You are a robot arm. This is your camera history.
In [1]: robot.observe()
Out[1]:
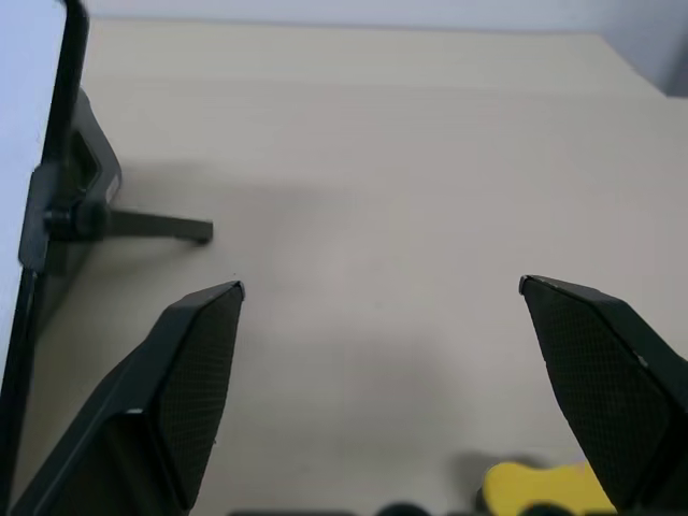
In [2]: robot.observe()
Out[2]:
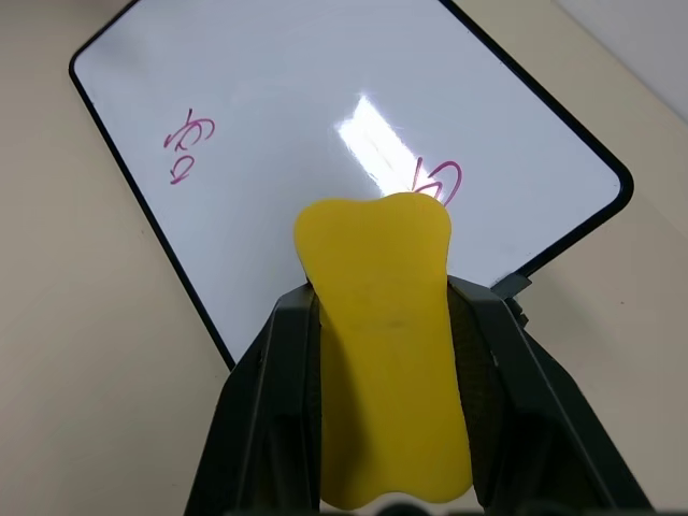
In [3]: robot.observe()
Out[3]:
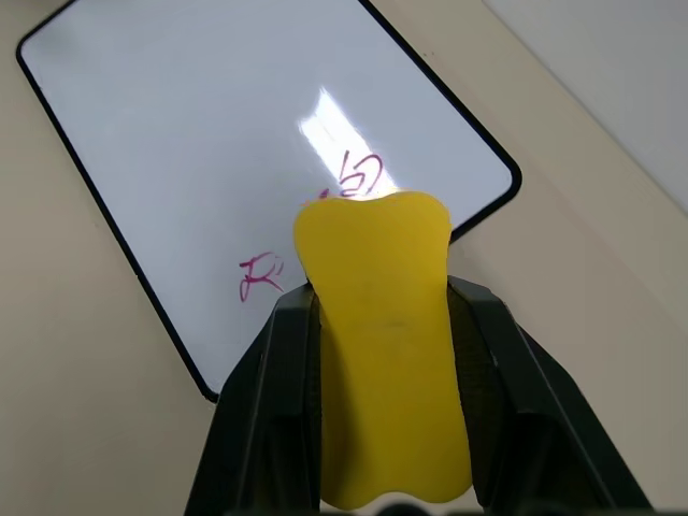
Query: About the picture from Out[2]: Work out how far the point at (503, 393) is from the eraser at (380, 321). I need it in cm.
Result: 3.2
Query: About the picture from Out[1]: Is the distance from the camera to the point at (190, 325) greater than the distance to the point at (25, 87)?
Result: no
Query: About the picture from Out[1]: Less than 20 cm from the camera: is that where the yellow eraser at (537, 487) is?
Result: yes
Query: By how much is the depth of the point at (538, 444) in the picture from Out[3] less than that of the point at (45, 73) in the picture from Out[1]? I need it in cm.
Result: 5.7
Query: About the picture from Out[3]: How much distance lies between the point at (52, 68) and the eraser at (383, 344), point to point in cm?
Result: 29.7
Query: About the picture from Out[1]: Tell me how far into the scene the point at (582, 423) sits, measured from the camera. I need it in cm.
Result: 7.8
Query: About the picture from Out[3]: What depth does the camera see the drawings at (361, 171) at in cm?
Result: 22.3
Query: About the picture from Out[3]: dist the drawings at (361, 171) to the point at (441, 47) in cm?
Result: 9.1
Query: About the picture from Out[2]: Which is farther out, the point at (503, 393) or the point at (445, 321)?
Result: point at (445, 321)
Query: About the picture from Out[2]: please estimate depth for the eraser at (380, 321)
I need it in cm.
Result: 9.0
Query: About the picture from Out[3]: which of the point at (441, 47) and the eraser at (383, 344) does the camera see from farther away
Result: point at (441, 47)
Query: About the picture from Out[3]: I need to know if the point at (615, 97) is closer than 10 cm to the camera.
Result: no
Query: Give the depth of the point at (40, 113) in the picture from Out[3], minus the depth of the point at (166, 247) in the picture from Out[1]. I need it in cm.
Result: 4.8
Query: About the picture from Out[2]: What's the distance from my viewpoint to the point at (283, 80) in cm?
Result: 22.5
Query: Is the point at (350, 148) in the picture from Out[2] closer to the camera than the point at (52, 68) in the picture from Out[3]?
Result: yes
